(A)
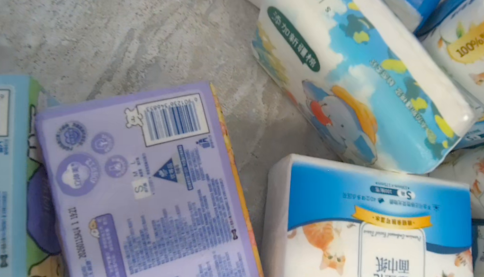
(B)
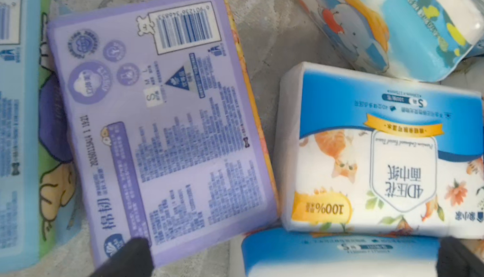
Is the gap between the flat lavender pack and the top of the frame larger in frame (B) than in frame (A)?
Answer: No.
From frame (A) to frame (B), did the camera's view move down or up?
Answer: Down.
